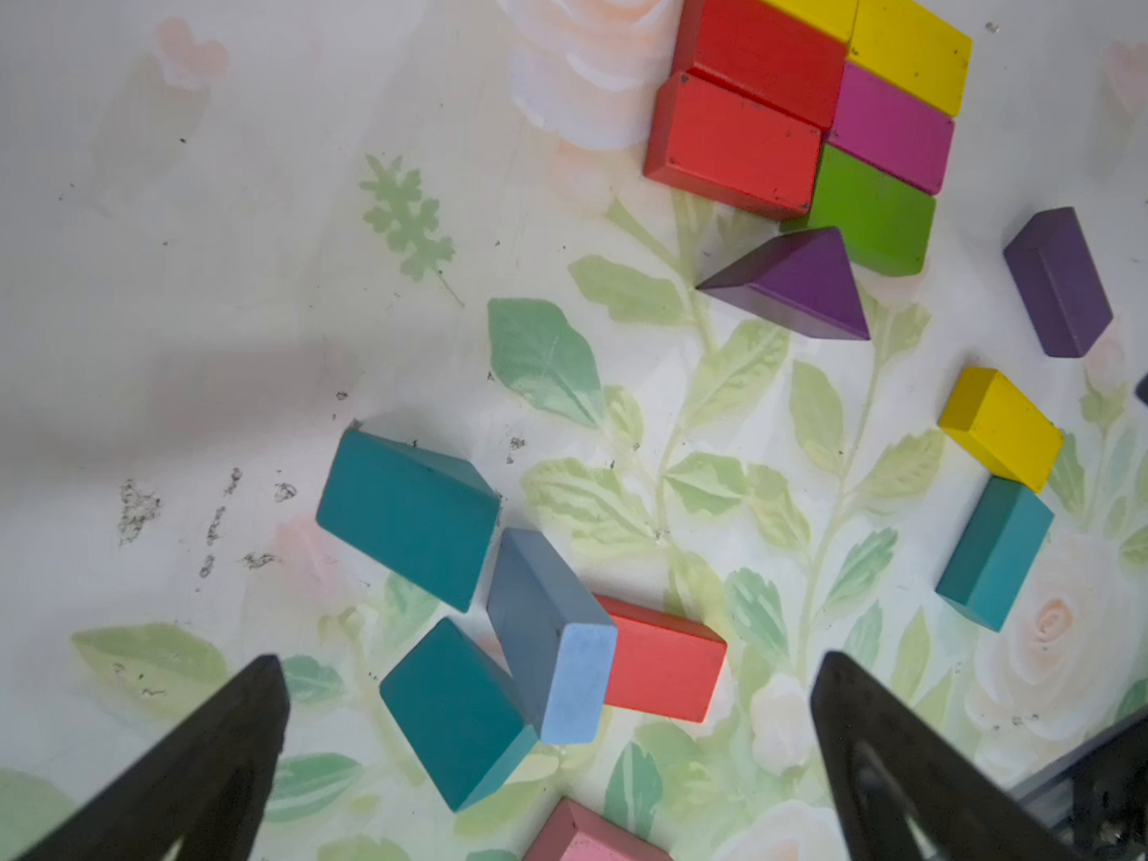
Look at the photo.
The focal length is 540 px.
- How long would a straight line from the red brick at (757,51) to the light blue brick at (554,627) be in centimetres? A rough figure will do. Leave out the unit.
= 18
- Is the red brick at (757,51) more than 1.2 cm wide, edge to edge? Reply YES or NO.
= YES
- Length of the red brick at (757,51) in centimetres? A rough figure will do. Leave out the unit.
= 6
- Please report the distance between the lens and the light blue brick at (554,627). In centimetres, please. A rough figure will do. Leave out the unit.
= 13
